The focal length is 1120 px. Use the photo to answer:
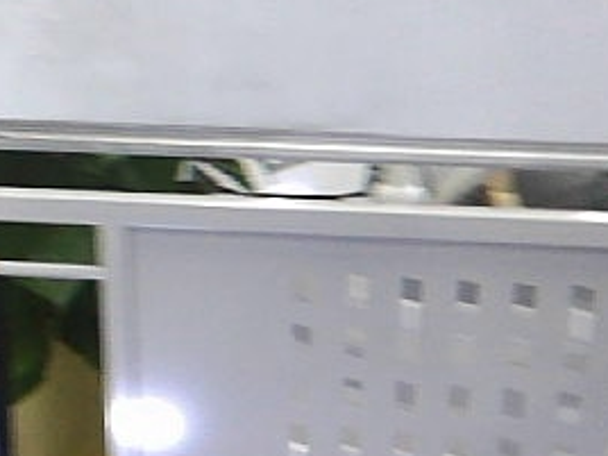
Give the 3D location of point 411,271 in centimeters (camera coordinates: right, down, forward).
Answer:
(7.6, 3.1, 80.3)

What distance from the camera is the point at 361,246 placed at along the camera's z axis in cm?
79.9

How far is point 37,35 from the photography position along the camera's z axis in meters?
0.762

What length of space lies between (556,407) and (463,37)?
0.280m

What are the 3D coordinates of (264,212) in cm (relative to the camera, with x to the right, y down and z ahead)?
(-2.8, -1.1, 78.3)

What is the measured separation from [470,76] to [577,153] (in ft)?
0.287

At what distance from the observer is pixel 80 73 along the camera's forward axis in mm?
770

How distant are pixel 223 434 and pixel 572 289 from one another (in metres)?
0.280

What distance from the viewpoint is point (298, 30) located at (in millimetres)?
754

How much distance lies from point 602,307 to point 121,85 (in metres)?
0.368

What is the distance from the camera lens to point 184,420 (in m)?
0.858

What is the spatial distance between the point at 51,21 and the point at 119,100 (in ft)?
0.228

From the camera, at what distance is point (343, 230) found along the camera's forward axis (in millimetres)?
786

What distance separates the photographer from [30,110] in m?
0.780

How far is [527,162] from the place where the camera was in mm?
769

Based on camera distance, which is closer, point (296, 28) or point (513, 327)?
point (296, 28)

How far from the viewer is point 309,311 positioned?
819 mm

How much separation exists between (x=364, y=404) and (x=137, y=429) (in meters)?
0.179

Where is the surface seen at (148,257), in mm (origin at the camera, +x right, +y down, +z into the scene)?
(-113, 21, 811)
